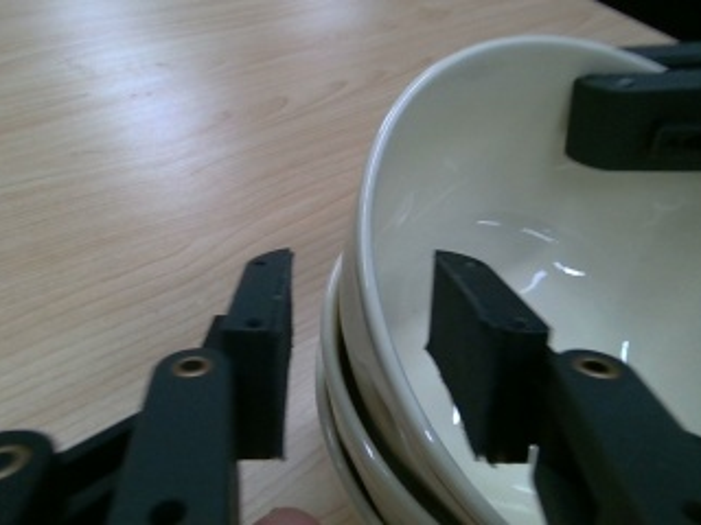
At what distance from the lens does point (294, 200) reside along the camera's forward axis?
0.263 metres

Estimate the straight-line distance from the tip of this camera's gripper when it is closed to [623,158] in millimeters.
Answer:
77

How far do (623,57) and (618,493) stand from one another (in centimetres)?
11.5

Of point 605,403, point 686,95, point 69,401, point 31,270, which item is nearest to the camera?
point 605,403

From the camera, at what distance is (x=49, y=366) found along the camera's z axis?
0.605ft

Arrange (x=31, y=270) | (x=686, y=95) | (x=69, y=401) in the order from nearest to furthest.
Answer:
(x=686, y=95), (x=69, y=401), (x=31, y=270)

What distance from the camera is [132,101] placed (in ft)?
0.990

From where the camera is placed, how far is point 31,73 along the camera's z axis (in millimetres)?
309

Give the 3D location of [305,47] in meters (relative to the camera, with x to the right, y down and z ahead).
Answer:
(-0.036, -0.171, 0.374)

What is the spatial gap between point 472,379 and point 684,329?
109 mm

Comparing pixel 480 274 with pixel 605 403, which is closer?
pixel 605 403

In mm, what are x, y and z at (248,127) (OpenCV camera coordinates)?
(-65, -86, 299)

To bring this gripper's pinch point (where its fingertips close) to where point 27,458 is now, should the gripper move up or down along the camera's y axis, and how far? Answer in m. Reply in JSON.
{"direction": "down", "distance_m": 0.017}

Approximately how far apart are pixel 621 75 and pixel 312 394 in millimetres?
148

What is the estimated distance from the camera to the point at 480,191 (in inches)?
5.34

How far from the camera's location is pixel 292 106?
0.320 metres

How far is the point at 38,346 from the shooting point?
0.620 feet

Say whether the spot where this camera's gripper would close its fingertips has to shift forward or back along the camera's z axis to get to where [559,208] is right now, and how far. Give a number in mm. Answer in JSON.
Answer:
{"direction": "forward", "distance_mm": 36}

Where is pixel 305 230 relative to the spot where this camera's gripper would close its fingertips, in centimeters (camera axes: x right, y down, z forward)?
(-2.7, -2.4, 13.6)

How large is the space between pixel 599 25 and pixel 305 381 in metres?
0.468

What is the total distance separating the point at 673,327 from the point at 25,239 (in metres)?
0.269

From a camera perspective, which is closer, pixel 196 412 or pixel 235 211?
pixel 196 412

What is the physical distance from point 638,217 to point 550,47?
60mm

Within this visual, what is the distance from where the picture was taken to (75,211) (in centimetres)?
23.7

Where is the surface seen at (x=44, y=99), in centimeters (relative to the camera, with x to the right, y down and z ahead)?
(-19.7, -10.5, 29.3)

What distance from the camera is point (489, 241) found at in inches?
5.90

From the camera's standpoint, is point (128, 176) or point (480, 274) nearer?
point (480, 274)
